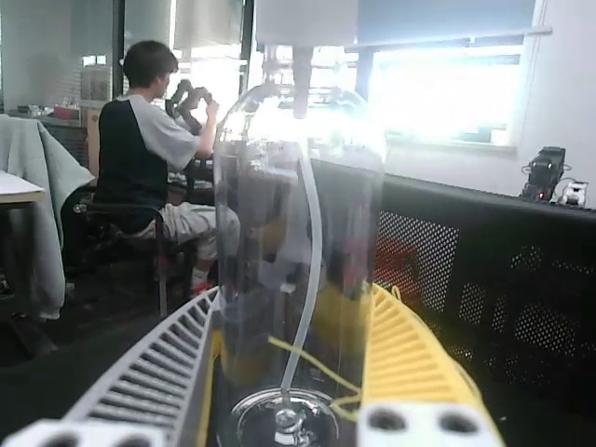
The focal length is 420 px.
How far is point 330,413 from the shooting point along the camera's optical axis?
102 millimetres

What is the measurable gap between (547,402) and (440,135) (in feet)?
6.315

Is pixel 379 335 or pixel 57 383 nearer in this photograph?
pixel 379 335

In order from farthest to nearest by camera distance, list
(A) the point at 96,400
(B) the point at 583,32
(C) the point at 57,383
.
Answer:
(B) the point at 583,32, (C) the point at 57,383, (A) the point at 96,400

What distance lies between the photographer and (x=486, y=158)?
2039 mm

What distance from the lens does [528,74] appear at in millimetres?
1866

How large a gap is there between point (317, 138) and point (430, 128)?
2303mm

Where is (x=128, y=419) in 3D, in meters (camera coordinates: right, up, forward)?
(-0.029, -0.037, 0.078)

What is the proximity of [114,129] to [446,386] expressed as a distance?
67.17 inches

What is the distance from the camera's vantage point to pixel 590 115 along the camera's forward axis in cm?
172.7

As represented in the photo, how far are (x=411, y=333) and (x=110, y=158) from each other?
1.702m

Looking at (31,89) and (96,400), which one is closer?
(96,400)

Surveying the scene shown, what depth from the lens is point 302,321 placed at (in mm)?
97

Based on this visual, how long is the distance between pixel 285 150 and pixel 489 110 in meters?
2.217

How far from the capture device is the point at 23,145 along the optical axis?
148.6 cm

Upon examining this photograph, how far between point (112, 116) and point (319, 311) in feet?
5.554

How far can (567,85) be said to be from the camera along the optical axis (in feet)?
5.811

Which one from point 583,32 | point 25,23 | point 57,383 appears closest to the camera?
point 57,383

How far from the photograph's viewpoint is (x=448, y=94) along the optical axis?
2.149 m

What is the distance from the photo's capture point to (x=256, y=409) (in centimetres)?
10.2

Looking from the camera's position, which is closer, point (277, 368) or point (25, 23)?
point (277, 368)

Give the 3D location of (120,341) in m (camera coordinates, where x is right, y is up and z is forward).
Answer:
(-0.187, -0.139, 0.478)

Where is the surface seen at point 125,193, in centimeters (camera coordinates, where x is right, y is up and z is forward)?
(-62.2, 9.5, 163.3)
